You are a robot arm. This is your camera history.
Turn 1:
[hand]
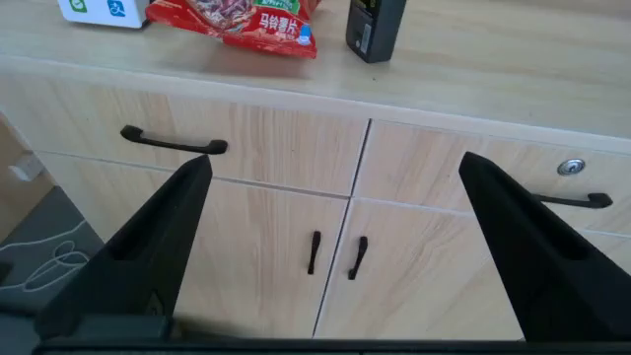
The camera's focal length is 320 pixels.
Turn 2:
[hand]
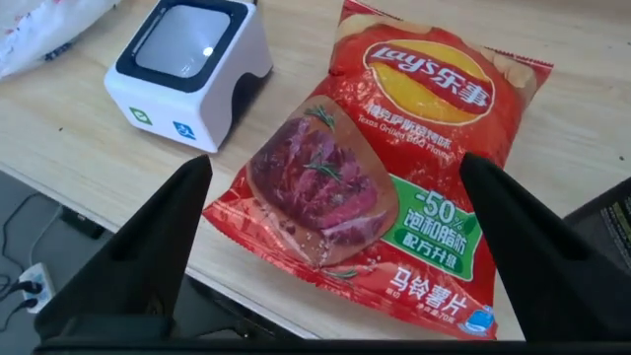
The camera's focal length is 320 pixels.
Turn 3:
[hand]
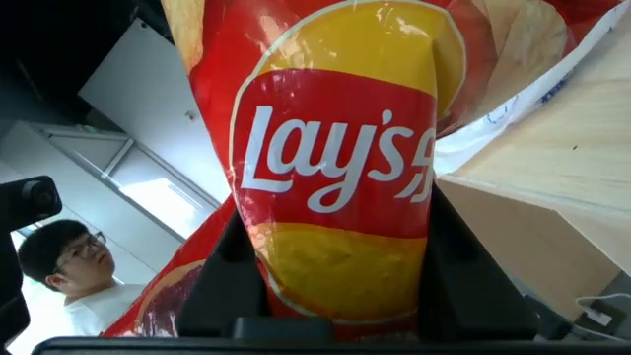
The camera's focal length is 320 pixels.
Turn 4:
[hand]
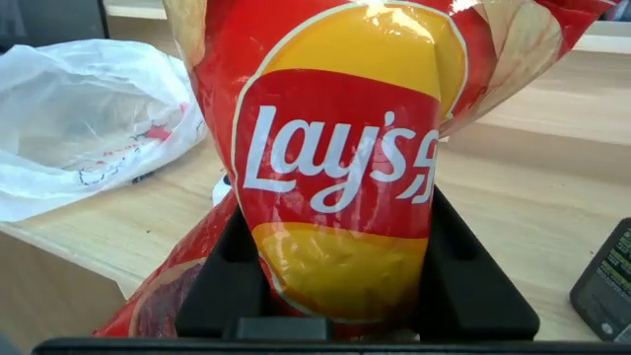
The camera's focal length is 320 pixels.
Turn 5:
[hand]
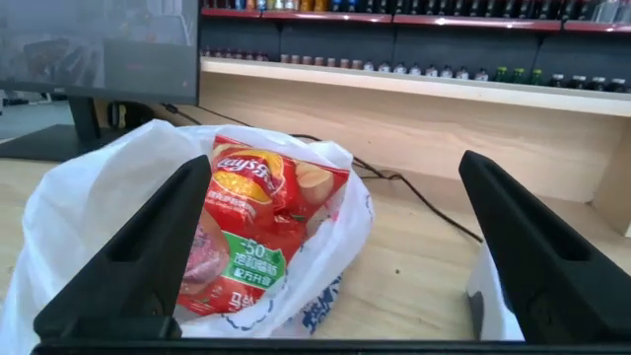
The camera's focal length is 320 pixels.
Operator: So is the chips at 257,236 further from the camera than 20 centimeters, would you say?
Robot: yes
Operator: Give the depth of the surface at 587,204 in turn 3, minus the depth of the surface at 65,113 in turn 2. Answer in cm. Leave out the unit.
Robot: -7.7
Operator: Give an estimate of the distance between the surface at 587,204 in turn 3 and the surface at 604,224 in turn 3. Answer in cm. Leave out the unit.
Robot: 1.8
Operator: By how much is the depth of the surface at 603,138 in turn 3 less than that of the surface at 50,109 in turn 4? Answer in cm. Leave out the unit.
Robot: 25.6
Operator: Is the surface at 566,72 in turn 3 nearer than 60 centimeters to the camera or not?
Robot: yes
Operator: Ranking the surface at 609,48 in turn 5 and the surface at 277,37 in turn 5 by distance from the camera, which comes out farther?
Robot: surface at 277,37 in turn 5
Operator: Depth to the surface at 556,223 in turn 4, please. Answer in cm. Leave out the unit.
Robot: 36.6
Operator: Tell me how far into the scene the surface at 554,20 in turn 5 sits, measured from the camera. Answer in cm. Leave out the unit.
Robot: 141.8
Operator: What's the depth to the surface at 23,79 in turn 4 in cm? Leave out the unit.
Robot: 47.9
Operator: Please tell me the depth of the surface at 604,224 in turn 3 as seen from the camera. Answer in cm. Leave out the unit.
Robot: 24.6
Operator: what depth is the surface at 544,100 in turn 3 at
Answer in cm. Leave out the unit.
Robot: 37.8
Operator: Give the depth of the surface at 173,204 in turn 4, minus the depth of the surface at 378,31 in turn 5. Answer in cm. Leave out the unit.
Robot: -135.8
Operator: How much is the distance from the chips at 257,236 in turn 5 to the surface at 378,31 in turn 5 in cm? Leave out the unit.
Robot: 177.8
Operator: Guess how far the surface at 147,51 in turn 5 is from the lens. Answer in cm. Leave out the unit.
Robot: 56.0
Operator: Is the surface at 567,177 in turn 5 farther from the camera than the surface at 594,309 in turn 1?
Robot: yes
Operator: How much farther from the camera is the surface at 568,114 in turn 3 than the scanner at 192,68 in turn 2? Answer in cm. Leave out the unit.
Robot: 8.5
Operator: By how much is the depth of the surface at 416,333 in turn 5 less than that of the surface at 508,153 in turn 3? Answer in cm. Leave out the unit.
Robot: 11.1
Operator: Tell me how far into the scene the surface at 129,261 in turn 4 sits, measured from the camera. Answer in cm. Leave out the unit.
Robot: 33.6
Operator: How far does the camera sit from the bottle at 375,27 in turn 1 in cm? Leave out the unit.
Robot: 35.2
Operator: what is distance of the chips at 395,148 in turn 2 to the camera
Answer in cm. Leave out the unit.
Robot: 17.5
